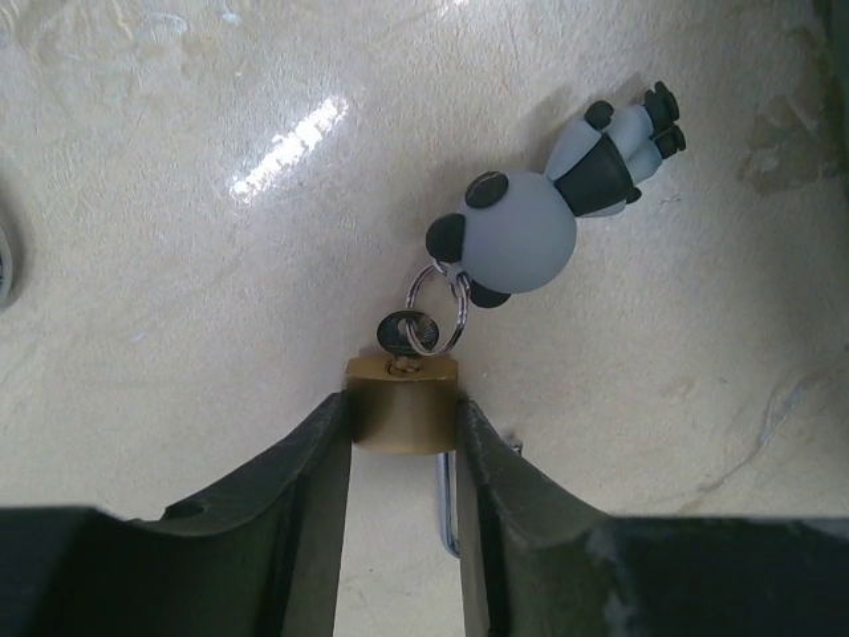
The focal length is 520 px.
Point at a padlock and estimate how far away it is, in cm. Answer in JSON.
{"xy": [405, 398], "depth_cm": 13.4}
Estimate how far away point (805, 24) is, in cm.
10.5
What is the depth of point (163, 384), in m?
0.154
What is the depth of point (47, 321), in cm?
14.7
